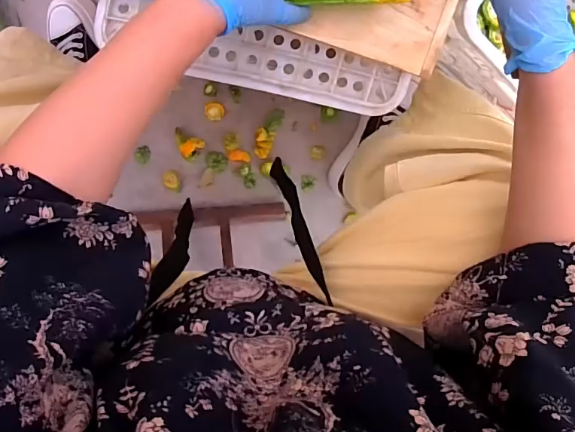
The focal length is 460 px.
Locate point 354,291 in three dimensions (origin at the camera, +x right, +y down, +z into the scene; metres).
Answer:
(0.064, 0.074, 0.446)

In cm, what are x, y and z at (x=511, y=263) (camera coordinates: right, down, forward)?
(16.0, 3.6, 30.4)

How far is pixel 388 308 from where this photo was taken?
1.386 feet

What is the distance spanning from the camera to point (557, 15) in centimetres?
23.9

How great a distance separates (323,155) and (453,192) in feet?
1.46

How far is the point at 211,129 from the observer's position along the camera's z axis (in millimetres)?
819

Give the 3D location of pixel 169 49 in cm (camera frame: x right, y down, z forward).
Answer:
(-8.6, -11.5, 30.6)

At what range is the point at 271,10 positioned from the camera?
1.176 ft

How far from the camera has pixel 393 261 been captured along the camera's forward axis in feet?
1.40

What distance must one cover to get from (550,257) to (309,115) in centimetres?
58.7

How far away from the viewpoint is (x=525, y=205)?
0.993 feet

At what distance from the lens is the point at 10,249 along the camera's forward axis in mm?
235

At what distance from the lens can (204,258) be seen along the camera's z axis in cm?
85.7

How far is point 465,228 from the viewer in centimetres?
39.7
